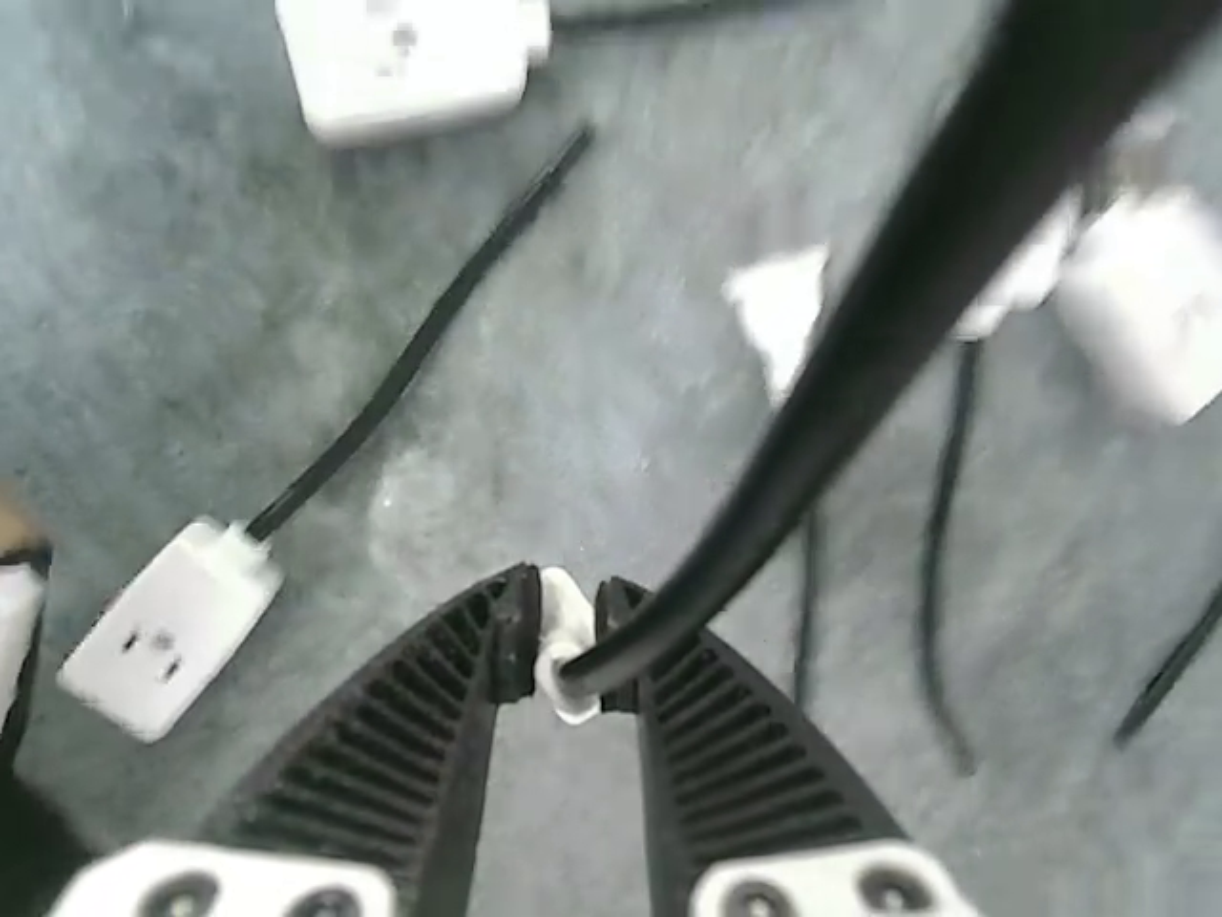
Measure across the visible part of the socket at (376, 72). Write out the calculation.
Real size ≈ 4.9 cm
Endpoints: (293, 72), (526, 72)
Size in pixels = 526 − 293 = 233 px
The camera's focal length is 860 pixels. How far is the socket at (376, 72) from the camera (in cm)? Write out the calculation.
Depth = focal length × real size ÷ size in pixels = 860 × 4.9 ÷ 233 = 18.1 cm
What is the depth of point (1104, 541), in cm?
23.3
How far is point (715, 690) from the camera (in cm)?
10.3
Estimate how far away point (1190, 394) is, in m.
0.222
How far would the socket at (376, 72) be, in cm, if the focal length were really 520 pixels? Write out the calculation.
Depth = focal length × real size ÷ size in pixels = 520 × 4.9 ÷ 233 = 10.9 cm
